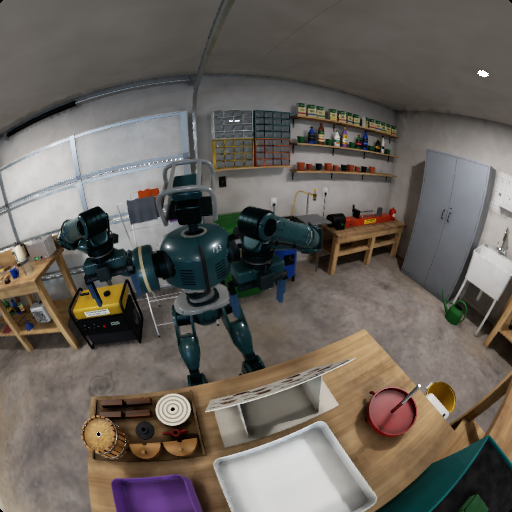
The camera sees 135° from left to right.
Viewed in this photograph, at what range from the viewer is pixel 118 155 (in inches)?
65.71

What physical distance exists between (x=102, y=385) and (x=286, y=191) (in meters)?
2.82

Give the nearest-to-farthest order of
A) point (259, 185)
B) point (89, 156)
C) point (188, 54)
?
point (188, 54), point (89, 156), point (259, 185)

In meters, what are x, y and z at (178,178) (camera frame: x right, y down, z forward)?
(-0.273, -0.273, 0.699)

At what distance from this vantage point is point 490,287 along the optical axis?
1297mm

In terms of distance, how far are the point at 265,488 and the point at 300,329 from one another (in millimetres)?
1647

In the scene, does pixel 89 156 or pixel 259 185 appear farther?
pixel 259 185

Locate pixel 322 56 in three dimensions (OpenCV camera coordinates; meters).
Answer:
(0.544, -1.632, 1.182)

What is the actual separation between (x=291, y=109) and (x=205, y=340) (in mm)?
2612

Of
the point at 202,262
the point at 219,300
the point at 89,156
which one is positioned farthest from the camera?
the point at 89,156

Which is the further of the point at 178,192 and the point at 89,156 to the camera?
the point at 89,156

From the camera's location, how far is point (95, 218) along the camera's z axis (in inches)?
14.57

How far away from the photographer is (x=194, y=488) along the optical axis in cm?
35.5

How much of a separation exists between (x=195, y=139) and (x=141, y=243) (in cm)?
125.0

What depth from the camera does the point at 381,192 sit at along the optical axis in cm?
306.8

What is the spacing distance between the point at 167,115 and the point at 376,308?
295.9cm

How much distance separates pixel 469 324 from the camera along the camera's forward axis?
1.64m

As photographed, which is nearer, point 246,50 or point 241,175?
point 246,50

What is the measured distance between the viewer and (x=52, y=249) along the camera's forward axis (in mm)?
1484

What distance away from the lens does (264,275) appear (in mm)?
434

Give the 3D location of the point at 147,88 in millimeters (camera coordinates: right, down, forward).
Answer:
(-1070, -1651, 1500)

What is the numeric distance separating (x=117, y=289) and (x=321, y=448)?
1.95 m

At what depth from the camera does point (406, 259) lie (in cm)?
260.9
